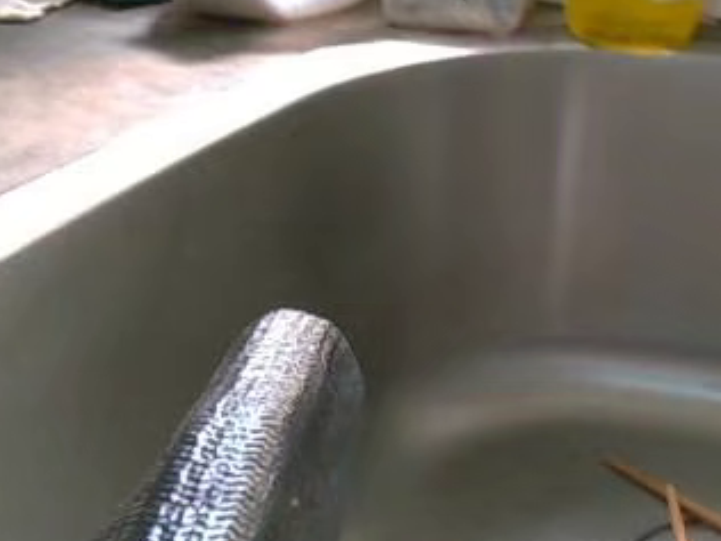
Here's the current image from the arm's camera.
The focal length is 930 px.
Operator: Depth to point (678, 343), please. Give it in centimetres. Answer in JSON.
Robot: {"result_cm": 49.2}
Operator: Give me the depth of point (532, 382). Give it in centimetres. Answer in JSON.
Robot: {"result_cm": 50.4}
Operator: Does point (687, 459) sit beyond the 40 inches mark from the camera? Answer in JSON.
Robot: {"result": false}
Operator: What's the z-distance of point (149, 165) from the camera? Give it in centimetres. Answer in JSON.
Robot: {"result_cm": 32.1}
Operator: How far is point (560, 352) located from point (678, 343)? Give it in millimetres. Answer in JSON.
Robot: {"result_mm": 66}
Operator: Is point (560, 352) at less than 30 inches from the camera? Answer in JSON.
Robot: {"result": true}
